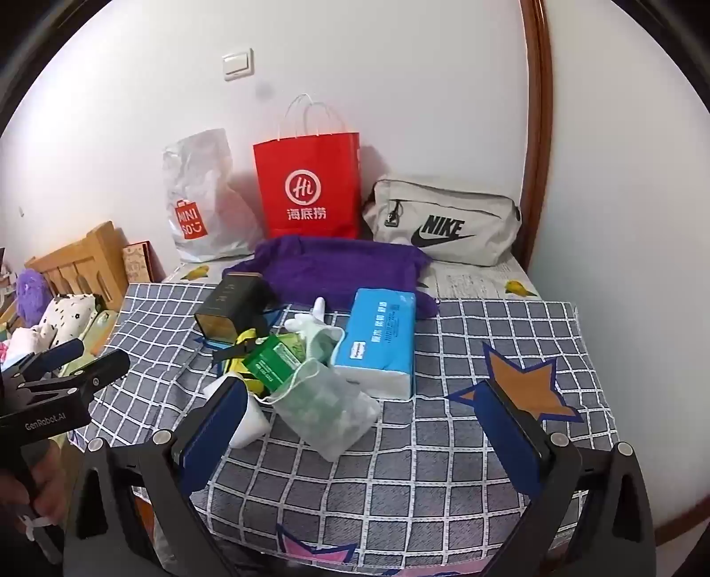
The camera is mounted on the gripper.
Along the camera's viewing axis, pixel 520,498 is 19.9 cm out.
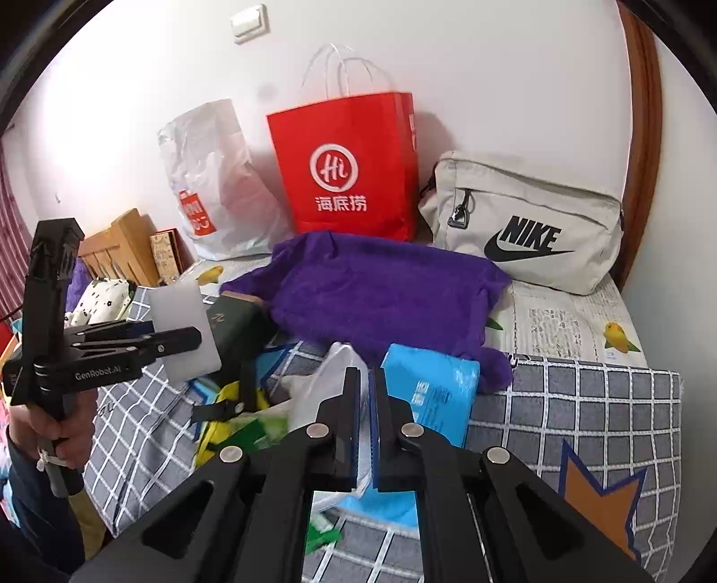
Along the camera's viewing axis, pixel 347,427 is 8.4 cm out.
